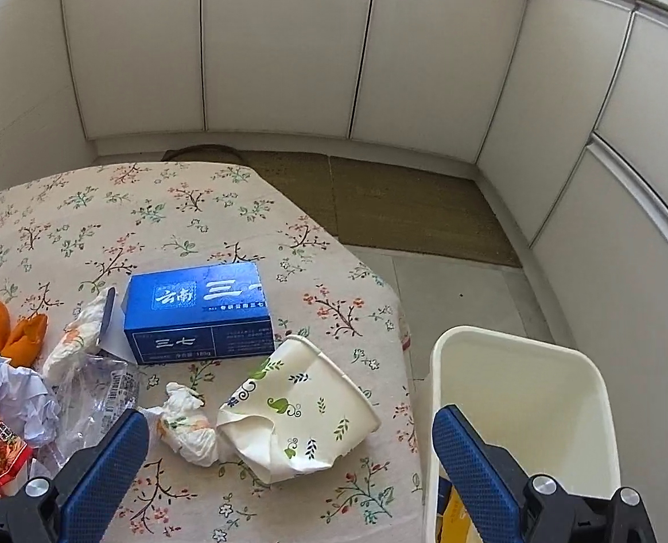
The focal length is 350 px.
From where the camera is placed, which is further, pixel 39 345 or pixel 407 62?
pixel 407 62

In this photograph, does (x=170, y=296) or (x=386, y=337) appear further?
(x=386, y=337)

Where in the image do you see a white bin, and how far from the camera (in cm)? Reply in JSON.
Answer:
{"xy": [522, 440], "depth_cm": 38.6}

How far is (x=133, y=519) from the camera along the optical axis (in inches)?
6.12

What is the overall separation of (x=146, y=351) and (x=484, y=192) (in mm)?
1059

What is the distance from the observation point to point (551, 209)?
0.663m

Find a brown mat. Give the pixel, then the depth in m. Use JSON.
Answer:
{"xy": [390, 205], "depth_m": 0.890}

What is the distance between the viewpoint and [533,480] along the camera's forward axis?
0.064 metres

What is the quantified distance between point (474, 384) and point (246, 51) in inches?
33.60

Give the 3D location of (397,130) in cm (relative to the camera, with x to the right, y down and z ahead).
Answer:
(18.6, -39.7, 93.3)

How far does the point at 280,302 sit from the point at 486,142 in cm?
91.6

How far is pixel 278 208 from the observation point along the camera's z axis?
39.9cm

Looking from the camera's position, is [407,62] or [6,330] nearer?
[6,330]

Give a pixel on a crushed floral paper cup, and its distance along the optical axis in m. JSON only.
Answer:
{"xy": [298, 411], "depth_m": 0.205}

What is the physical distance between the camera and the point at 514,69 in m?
0.749

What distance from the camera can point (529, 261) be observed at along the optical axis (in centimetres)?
78.1

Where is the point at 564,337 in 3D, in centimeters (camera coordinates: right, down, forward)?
(48.8, 11.8, 61.6)

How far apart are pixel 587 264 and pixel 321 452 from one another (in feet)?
2.039

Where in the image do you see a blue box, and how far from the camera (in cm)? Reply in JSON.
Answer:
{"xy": [201, 314], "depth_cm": 22.9}

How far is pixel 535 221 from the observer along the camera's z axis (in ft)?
2.364

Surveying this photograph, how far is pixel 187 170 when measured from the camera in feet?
1.352
